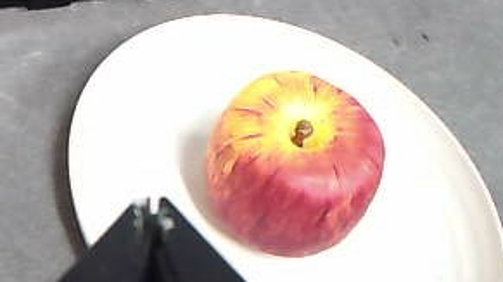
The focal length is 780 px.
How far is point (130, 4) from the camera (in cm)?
42.9
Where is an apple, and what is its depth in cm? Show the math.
Location: (294, 149)
Endpoints: (252, 246), (332, 85)
Size in the image = sqrt((332 - 252)^2 + (246 - 85)^2) = 180 px
Real size ≈ 7.4 cm
Depth = focal length * real size / size in the image = 780 * 7.4 / 180 = 32.1 cm
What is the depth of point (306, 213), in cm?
30.0
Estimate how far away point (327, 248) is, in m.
0.320
